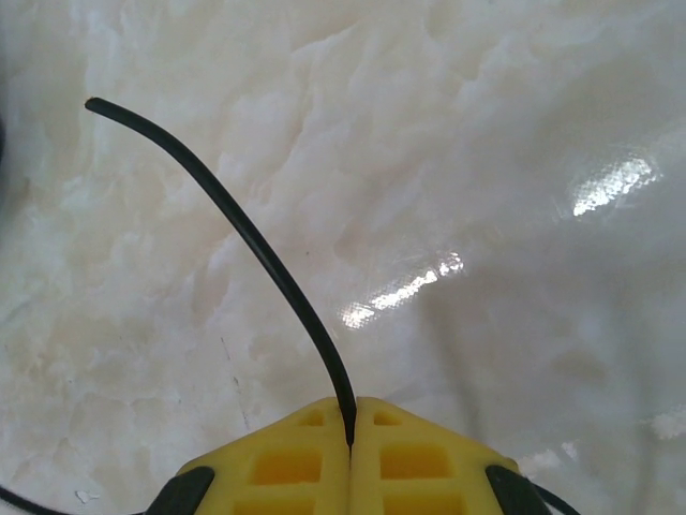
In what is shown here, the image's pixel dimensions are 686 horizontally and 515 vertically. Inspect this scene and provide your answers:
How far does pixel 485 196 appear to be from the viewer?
0.127m

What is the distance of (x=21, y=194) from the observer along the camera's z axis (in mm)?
202

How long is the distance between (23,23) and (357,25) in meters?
0.162

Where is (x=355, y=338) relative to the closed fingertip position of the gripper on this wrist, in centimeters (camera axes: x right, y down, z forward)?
(0.4, -0.9, 5.4)

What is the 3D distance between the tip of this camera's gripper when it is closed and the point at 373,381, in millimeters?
54

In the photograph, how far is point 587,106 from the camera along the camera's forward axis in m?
0.114

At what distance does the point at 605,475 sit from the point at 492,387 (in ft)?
0.129

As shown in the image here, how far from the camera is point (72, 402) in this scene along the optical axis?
0.205m

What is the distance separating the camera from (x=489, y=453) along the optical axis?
0.068 metres

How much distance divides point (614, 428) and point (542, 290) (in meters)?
0.044

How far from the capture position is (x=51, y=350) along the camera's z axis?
0.206 m

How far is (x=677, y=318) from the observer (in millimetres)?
112

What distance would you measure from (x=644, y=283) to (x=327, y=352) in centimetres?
8.9

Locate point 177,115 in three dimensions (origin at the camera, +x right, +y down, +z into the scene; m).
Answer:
(-0.065, -0.057, 0.164)

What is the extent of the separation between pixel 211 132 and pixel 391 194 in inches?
2.93

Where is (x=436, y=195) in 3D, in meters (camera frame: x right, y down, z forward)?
(0.029, -0.021, 0.132)

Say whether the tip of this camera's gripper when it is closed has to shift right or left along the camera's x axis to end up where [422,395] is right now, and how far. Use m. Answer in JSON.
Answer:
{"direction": "right", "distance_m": 0.026}

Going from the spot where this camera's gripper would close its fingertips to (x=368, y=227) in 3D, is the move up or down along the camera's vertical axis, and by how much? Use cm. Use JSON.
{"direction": "up", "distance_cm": 4.7}

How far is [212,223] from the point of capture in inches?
6.43

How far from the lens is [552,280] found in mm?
122

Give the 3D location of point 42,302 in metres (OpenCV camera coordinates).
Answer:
(-0.148, 0.020, 0.205)

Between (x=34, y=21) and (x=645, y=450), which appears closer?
(x=645, y=450)

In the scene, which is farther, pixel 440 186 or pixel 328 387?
pixel 328 387

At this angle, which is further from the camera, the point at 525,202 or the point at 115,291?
the point at 115,291

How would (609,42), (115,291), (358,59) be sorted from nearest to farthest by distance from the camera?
(609,42) → (358,59) → (115,291)

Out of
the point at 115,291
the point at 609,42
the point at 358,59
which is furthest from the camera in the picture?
the point at 115,291

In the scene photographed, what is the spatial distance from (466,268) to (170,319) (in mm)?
122
